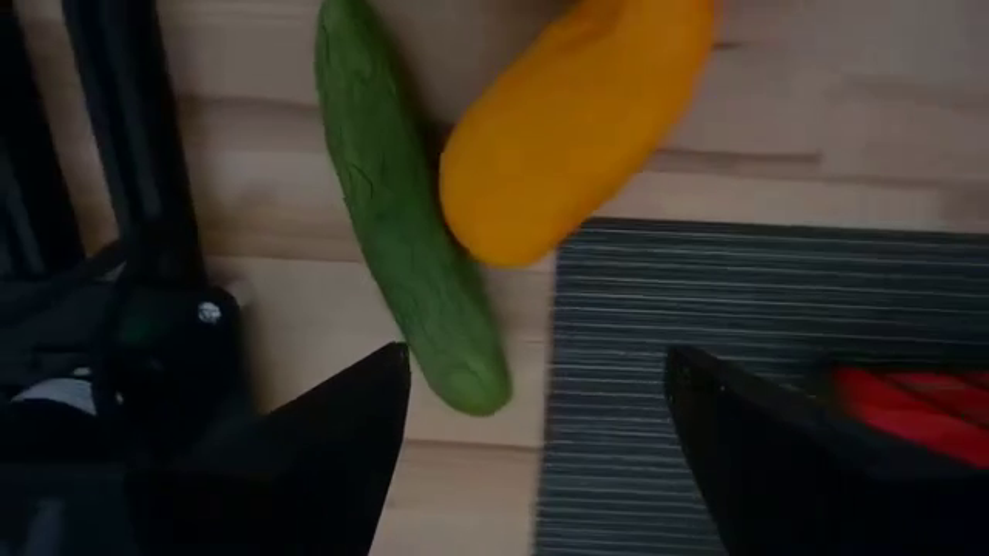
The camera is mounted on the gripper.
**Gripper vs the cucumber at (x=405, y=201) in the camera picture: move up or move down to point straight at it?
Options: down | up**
up

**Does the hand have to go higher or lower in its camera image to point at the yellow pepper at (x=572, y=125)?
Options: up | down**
up

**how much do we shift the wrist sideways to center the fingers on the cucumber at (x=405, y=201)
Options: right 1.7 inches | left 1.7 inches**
left 1.7 inches

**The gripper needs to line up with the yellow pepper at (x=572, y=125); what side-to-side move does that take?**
right 0.5 inches

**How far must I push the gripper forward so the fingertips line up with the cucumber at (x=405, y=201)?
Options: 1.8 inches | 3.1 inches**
3.1 inches

